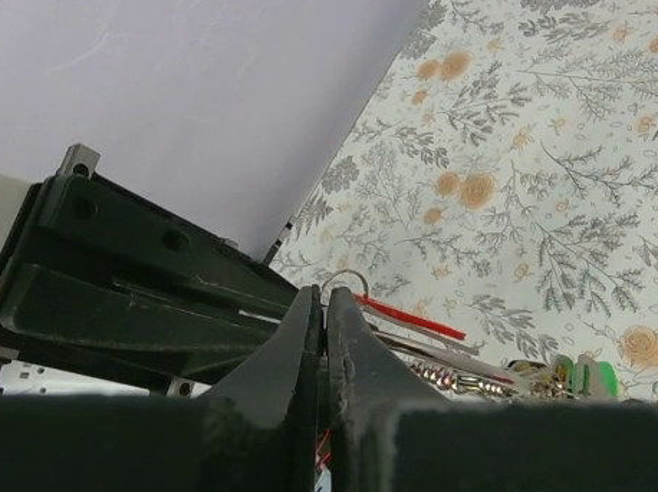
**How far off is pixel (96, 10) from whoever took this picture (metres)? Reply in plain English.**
The depth of pixel (96, 10) is 0.617 metres.

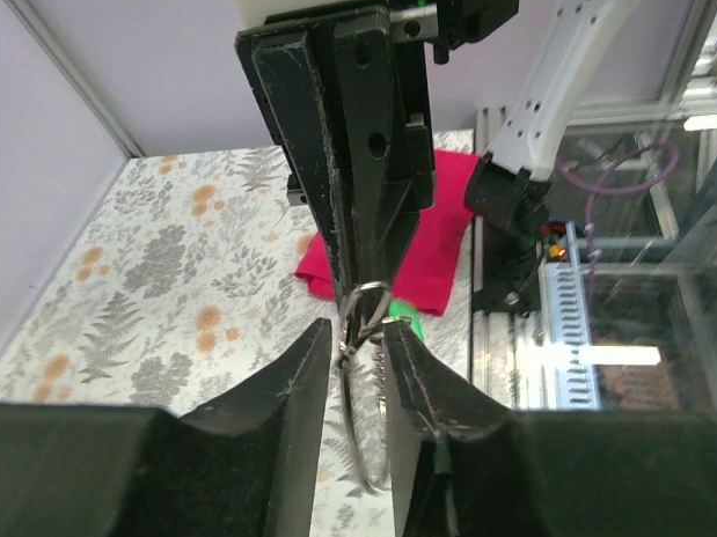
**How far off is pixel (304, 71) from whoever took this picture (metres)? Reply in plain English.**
The depth of pixel (304, 71) is 0.164 metres.

